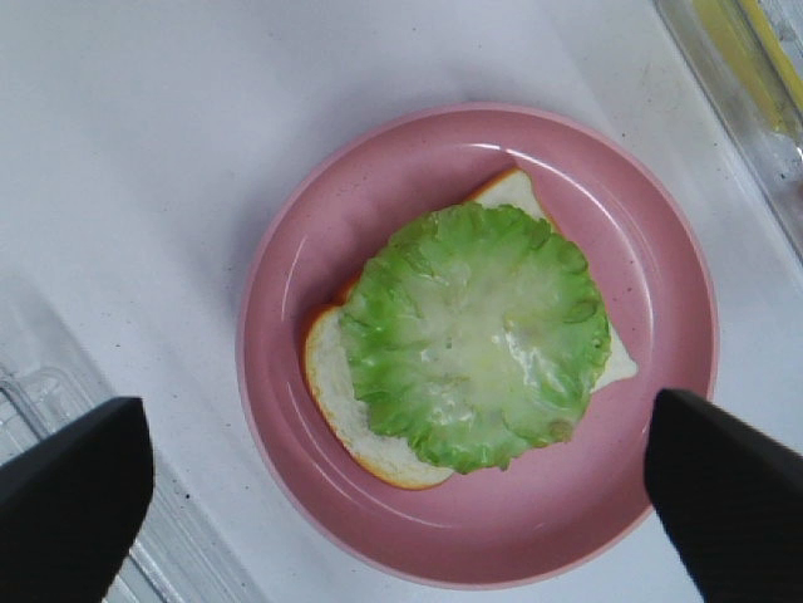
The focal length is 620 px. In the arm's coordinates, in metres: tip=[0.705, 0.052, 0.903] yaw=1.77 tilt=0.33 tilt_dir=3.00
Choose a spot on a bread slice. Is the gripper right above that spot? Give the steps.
Bread slice: pixel (329, 378)
Going straight down, the gripper lands at: (354, 333)
Offset right in the picture ≈ -0.010 m
Offset up in the picture ≈ -0.019 m
Picture right, in the arm's axes = (cos(yaw), sin(yaw)) = (cos(1.77), sin(1.77)) = (-0.198, 0.980)
Picture up, in the arm's axes = (-sin(yaw), cos(yaw)) = (-0.980, -0.198)
Move = offset right × picture right + offset up × picture up = -0.010 × (-0.198, 0.980) + (-0.019) × (-0.980, -0.198) = (0.021, -0.006) m
Target = tip + move = (0.705, 0.052) + (0.021, -0.006) = (0.726, 0.046) m
Length of the move = √(0.021² + (-0.006)²) = 0.022 m
Lined up (within 0.02 m)? 0.022 ≥ 0.02, so no
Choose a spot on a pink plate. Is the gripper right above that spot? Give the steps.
Pink plate: pixel (270, 289)
Going straight down, the gripper lands at: (354, 333)
Offset right in the picture ≈ -0.036 m
Offset up in the picture ≈ 0.018 m
Picture right, in the arm's axes = (cos(yaw), sin(yaw)) = (cos(1.77), sin(1.77)) = (-0.198, 0.980)
Picture up, in the arm's axes = (-sin(yaw), cos(yaw)) = (-0.980, -0.198)
Move = offset right × picture right + offset up × picture up = -0.036 × (-0.198, 0.980) + 0.018 × (-0.980, -0.198) = (-0.011, -0.039) m
Target = tip + move = (0.705, 0.052) + (-0.011, -0.039) = (0.694, 0.013) m
Length of the move = √((-0.011)² + (-0.039)²) = 0.041 m
Lined up (within 0.02 m)? 0.041 ≥ 0.02, so no
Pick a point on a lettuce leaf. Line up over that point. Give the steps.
Lettuce leaf: pixel (476, 334)
Going straight down, the gripper lands at: (354, 333)
Offset right in the picture ≈ 0.052 m
Offset up in the picture ≈ 0.000 m
Picture right, in the arm's axes = (cos(yaw), sin(yaw)) = (cos(1.77), sin(1.77)) = (-0.198, 0.980)
Picture up, in the arm's axes = (-sin(yaw), cos(yaw)) = (-0.980, -0.198)
Move = offset right × picture right + offset up × picture up = 0.052 × (-0.198, 0.980) + 0.000 × (-0.980, -0.198) = (-0.010, 0.051) m
Target = tip + move = (0.705, 0.052) + (-0.010, 0.051) = (0.695, 0.103) m
Length of the move = √((-0.010)² + 0.051²) = 0.052 m
Lined up before the move (within 0.02 m)? 0.052 ≥ 0.02, so no
